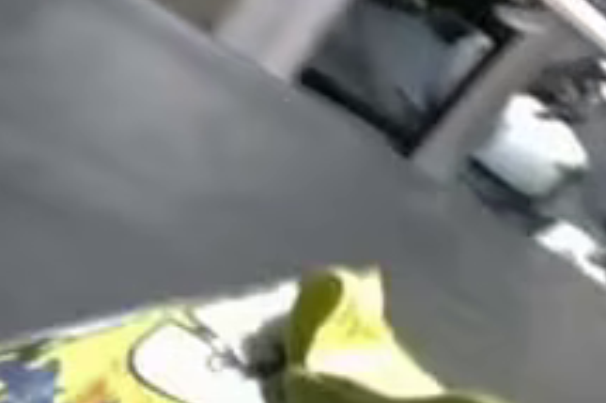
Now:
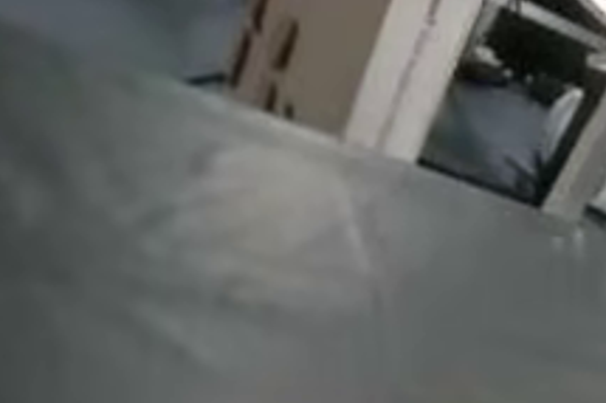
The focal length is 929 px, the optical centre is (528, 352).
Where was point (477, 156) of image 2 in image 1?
[368, 78]
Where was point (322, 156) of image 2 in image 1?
[173, 41]
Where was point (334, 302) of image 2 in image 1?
[143, 212]
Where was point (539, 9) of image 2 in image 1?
out of view
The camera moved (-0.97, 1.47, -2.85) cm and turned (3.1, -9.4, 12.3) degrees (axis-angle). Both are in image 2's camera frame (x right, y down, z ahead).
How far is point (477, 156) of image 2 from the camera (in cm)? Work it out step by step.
In image 1: (368, 78)
Lens distortion: small
Without the rotation = (368, 78) rotated by (-3.1, 9.4, -12.3) degrees = (475, 159)
Parallax in y = 159 − 156 = 3 px, too small to triangulate
Depth by eye ≈ 302.7 cm
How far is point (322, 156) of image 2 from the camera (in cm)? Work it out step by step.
In image 1: (173, 41)
Lens distortion: small
Without the rotation = (173, 41) rotated by (-3.1, 9.4, -12.3) degrees = (293, 171)
Parallax in x = 293 − 322 = -29 px
Pixels from centre = 293 − 528 = -235 px
Depth = (focal length × move right − pixels from centre × move ahead) ÷ parallax = (929 × (-0.97) − (-235) × (-2.85)) ÷ (-29) = (-901.13 − 669.75) ÷ (-29) = -1570.88 ÷ (-29) = 54.2 cm
